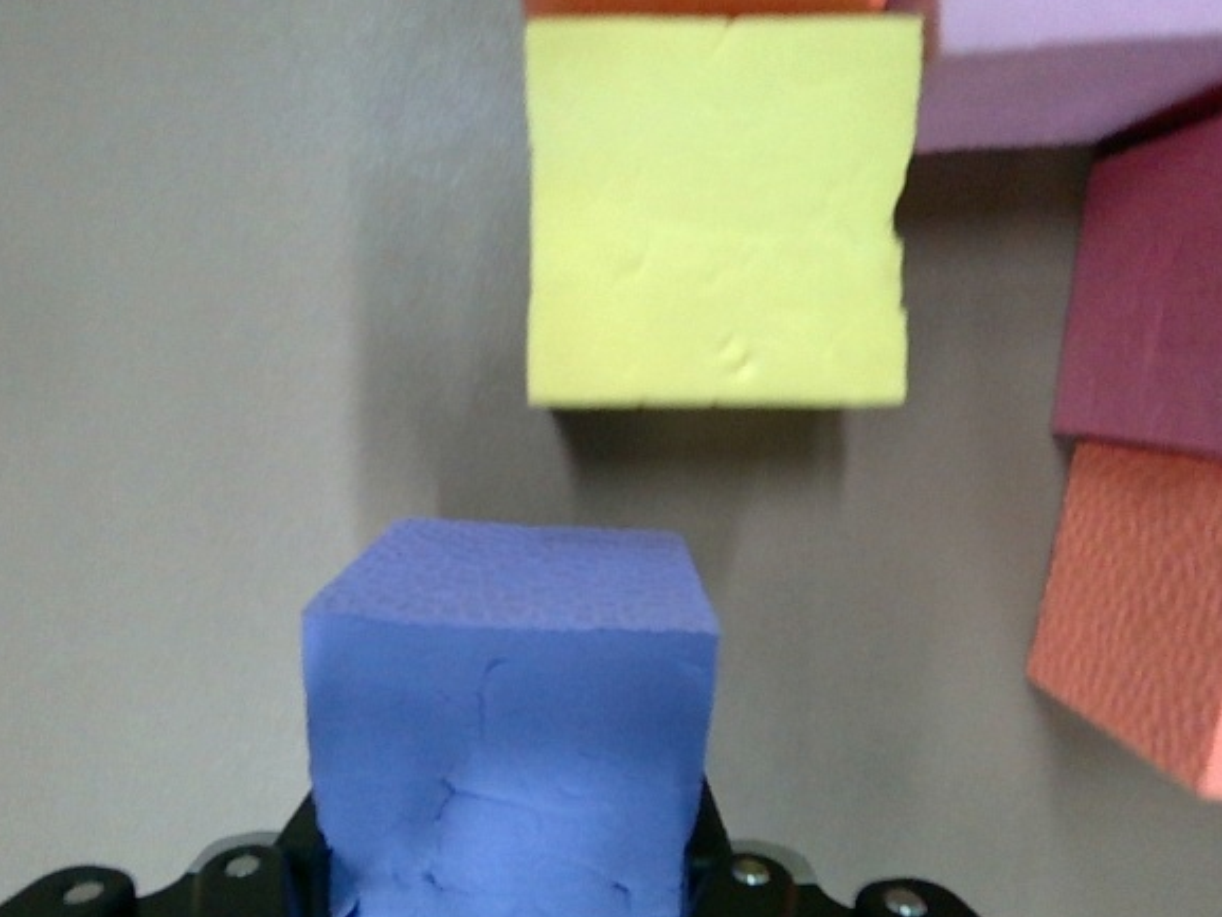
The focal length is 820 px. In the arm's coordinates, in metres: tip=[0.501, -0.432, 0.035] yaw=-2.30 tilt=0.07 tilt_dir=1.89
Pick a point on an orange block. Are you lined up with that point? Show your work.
Orange block: pixel (1138, 634)
Spot straight below the gripper: (516, 821)
Gap right in the picture ≈ 0.127 m
Gap up in the picture ≈ 0.034 m
Picture right, in the arm's axes = (cos(yaw), sin(yaw)) = (cos(-2.30), sin(-2.30)) = (-0.666, -0.746)
Picture up, in the arm's axes = (-sin(yaw), cos(yaw)) = (0.746, -0.666)
Move = gap right × picture right + gap up × picture up = 0.127 × (-0.666, -0.746) + 0.034 × (0.746, -0.666) = (-0.059, -0.117) m
Goal = tip + move = (0.501, -0.432) + (-0.059, -0.117) = (0.442, -0.549) m
Distance to move = √((-0.059)² + (-0.117)²) = 0.131 m
Lined up (within 0.02 m)? 0.131 ≥ 0.02, so no
